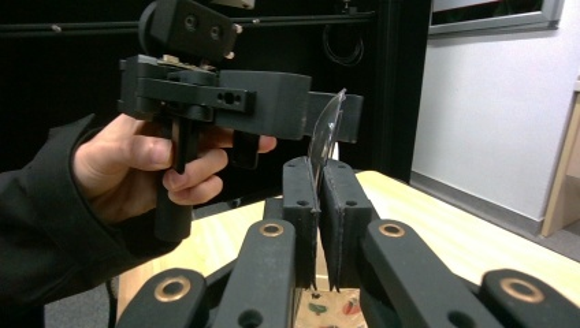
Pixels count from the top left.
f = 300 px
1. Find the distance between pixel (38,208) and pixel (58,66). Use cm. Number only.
117.5
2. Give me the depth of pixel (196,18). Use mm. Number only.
184
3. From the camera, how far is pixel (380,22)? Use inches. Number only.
57.0
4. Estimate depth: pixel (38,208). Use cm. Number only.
19.8
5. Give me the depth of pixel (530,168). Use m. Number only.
1.341
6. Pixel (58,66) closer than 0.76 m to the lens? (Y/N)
N
